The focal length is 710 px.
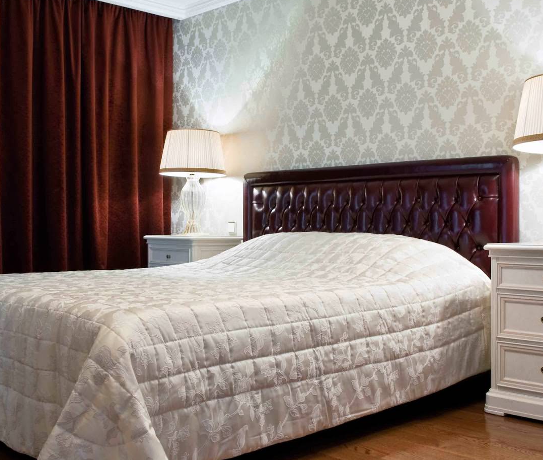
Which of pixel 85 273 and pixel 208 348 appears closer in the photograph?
pixel 208 348

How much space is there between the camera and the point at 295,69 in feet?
14.4

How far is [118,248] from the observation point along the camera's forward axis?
4.91m

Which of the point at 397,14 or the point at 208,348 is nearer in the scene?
the point at 208,348

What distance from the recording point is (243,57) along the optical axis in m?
4.75

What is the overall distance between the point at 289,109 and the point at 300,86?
0.53 feet

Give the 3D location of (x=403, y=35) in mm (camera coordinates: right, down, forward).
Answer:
(702, -1038, 3855)

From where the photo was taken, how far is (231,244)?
4555mm

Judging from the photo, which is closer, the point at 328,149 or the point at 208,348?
the point at 208,348

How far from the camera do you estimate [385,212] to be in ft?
12.3

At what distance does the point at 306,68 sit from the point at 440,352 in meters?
2.12

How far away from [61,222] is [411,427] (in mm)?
2704

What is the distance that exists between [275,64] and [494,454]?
9.43 ft

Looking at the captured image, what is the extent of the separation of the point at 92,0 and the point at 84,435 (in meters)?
3.72

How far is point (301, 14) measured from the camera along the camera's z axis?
4367 millimetres

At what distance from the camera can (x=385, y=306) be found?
8.71 feet

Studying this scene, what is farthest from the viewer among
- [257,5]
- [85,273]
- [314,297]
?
[257,5]

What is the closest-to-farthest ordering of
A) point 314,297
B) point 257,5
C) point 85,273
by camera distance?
point 314,297, point 85,273, point 257,5

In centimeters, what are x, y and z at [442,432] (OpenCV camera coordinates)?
(63, 74, 266)

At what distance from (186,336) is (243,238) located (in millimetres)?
2517

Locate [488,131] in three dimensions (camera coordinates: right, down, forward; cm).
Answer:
(105, -48, 352)

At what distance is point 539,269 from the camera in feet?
9.30

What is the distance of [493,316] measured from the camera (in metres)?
2.98
